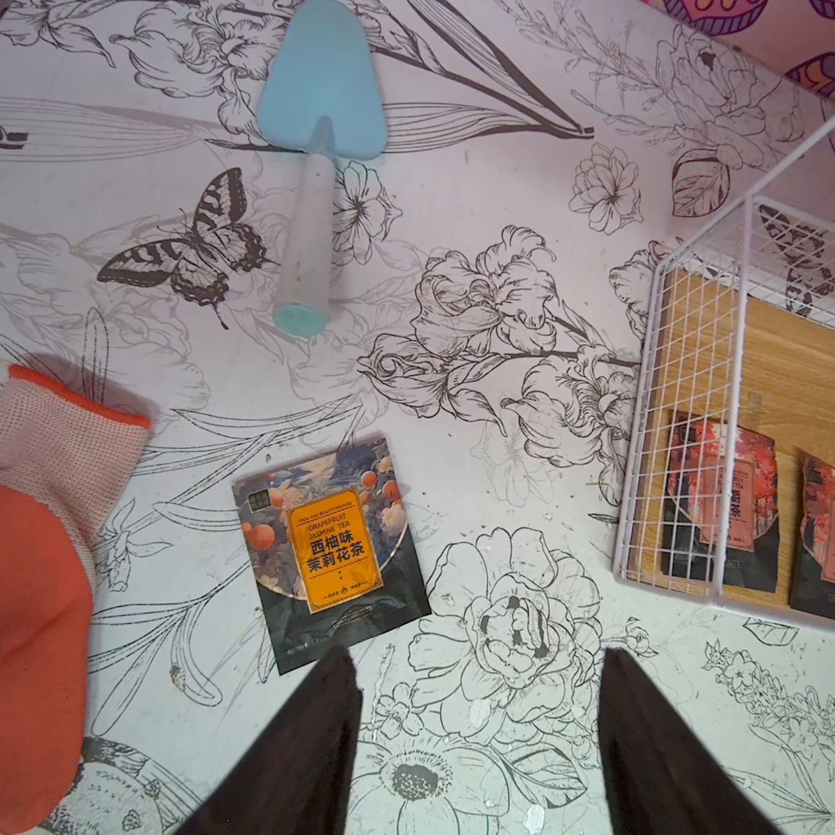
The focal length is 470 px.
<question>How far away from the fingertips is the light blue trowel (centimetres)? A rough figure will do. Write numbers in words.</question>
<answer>Thirty centimetres</answer>
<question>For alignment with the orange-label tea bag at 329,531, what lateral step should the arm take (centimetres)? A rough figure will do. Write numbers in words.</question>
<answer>Left eight centimetres</answer>
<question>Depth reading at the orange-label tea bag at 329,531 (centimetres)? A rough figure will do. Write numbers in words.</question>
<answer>Twenty-four centimetres</answer>
